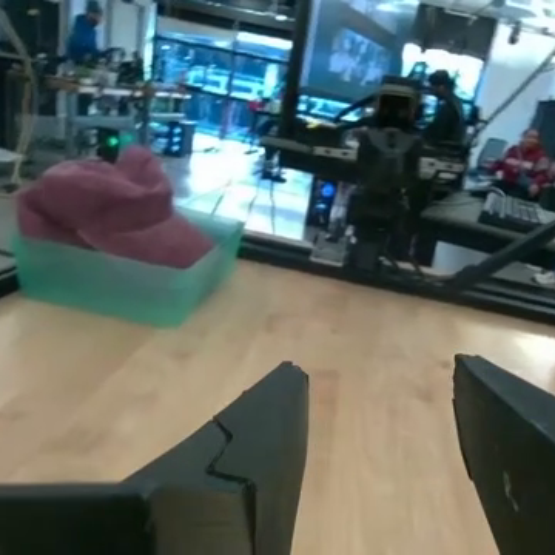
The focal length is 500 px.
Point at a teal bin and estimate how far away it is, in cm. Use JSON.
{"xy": [130, 290], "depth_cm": 49.4}
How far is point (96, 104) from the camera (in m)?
4.471
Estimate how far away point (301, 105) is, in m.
1.156
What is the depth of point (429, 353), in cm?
56.9
